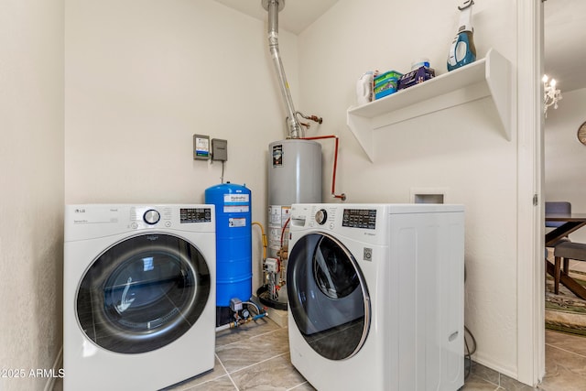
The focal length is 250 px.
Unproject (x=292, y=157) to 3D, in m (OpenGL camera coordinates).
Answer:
(0.00, 0.29, -1.99)

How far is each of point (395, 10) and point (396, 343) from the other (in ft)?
6.47

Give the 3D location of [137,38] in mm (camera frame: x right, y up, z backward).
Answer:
(-1104, 1114, -1808)

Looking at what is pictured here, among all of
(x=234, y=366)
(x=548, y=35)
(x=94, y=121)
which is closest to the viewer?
(x=234, y=366)

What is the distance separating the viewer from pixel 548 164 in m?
4.35

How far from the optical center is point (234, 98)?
86.7 inches

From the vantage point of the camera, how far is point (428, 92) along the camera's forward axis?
1.43 m

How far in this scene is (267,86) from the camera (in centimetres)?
238

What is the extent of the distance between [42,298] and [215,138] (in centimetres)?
141

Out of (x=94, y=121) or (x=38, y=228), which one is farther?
(x=94, y=121)

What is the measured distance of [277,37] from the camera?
2.25 metres

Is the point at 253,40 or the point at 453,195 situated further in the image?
the point at 253,40

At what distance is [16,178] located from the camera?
2.78 feet

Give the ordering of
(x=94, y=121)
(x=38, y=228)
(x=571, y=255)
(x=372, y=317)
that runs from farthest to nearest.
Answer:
(x=571, y=255)
(x=94, y=121)
(x=38, y=228)
(x=372, y=317)

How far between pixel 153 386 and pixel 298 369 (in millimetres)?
670

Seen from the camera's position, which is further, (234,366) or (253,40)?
(253,40)

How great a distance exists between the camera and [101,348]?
106 centimetres

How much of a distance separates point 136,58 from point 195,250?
58.8 inches

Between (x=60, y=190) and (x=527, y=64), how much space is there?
8.17ft

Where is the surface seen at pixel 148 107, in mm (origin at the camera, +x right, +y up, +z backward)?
(-1040, 634, -1833)

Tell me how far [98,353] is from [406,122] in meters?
2.00

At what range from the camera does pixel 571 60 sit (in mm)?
3072

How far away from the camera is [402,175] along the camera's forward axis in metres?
1.66
